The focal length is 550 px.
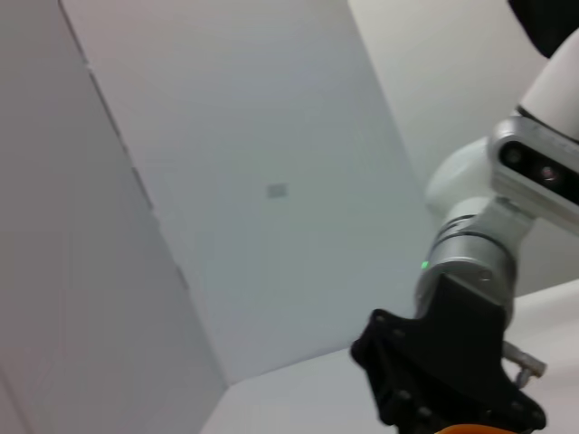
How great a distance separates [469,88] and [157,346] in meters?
1.015

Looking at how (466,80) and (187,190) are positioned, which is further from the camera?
(466,80)

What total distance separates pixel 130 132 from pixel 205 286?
26.9 cm

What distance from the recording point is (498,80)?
1.355 metres

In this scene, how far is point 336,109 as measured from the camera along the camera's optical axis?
0.807 meters

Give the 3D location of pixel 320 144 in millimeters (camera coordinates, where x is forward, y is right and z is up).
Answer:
(819, 56, 113)

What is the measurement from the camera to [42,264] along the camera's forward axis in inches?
23.33

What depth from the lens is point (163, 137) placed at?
0.856 m

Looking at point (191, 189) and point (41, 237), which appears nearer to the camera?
point (41, 237)

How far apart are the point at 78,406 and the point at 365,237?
1.490 ft

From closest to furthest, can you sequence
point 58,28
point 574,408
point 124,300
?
1. point 574,408
2. point 124,300
3. point 58,28

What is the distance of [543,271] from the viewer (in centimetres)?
143.7

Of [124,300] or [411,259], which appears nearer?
[124,300]

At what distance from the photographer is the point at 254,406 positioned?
77.0cm

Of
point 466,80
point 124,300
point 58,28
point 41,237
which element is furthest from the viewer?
point 466,80

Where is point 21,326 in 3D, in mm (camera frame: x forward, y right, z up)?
(532, -250, -103)

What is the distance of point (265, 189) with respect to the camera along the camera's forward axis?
0.843m

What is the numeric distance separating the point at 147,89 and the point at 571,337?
26.03 inches

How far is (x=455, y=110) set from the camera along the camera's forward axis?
1.381 metres

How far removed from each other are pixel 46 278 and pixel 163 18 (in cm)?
44.0

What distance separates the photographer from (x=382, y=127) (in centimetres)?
80.1

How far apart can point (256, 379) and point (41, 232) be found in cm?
42.0

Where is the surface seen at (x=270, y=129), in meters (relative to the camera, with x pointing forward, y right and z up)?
(0.827, -0.020, 0.135)
